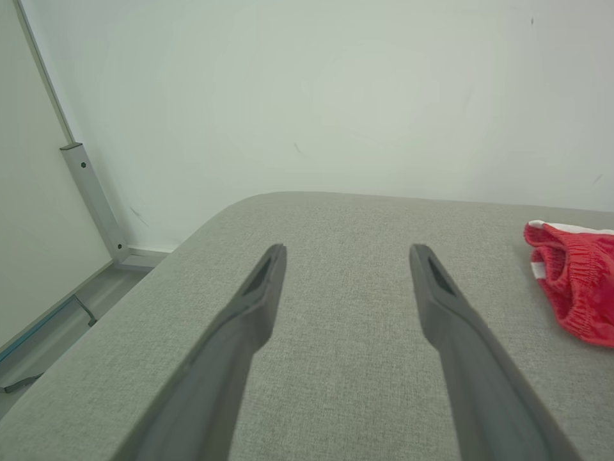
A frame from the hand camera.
**Question:** What's the z-distance of pixel 298,317 from the camera (centimetres)?
**Answer:** 24.9

**Question:** Pixel 559,70 is how far from the camera (centimetres)?
**Answer:** 44.4

**Question:** How far away does pixel 456,143 sit from the point where this was shot (centimetres)?
**Answer:** 53.5

